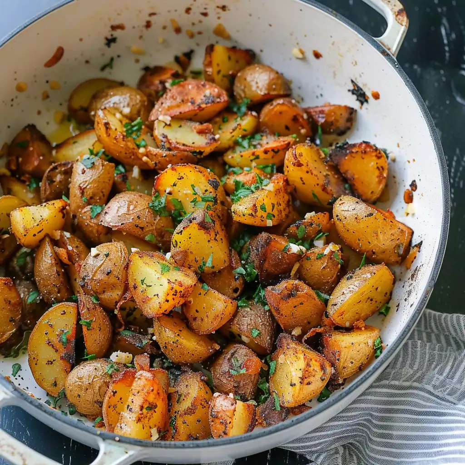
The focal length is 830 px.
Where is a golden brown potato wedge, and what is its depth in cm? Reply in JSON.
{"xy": [53, 347], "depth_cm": 47.7}
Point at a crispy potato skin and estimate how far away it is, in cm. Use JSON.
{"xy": [363, 228], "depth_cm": 48.8}
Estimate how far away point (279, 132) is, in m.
0.544
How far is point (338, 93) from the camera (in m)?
0.558
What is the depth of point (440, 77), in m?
0.598
